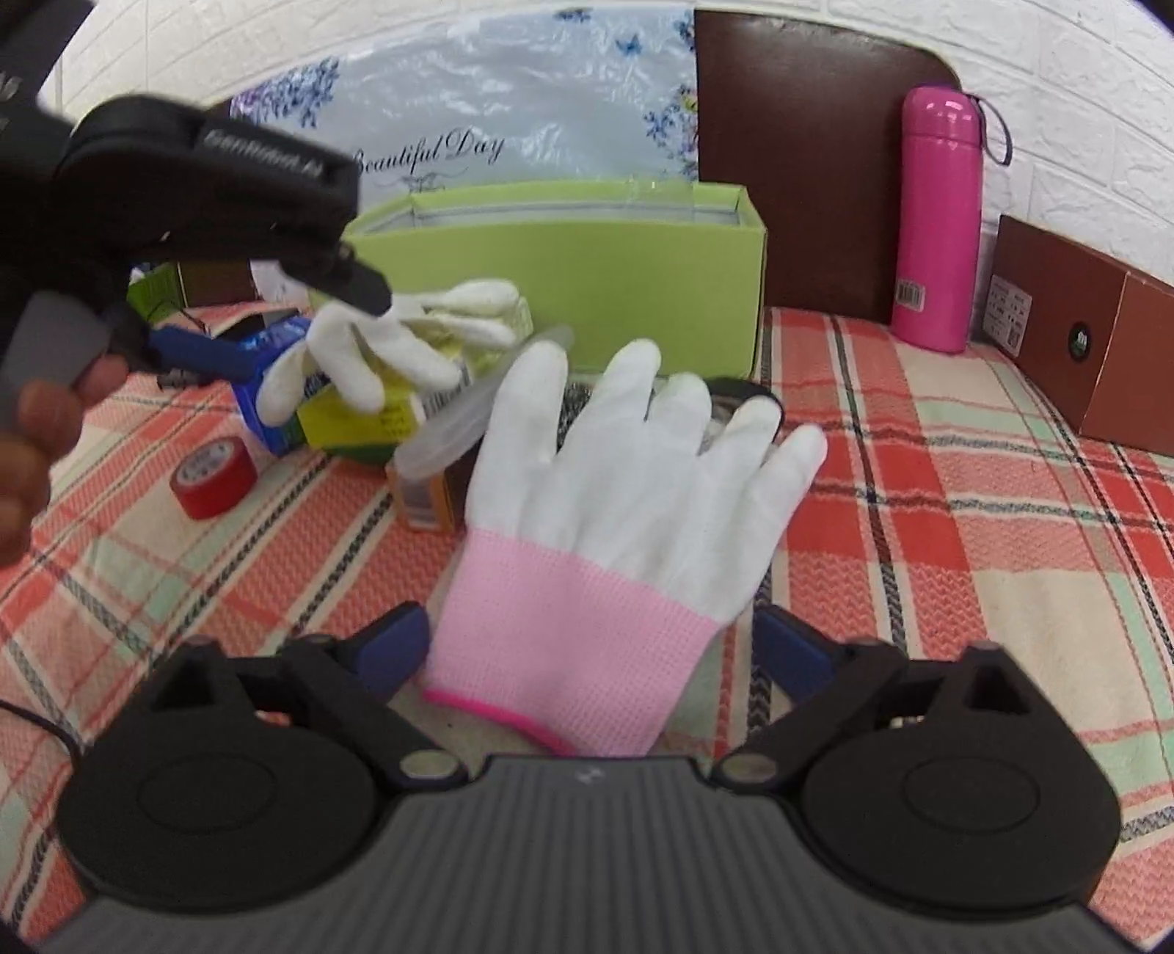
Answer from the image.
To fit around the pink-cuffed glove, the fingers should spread 89 mm.
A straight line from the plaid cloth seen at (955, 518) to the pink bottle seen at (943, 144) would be 258 mm long.
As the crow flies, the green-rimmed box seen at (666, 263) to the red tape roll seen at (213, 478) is 244 mm.
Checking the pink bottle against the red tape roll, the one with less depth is the red tape roll.
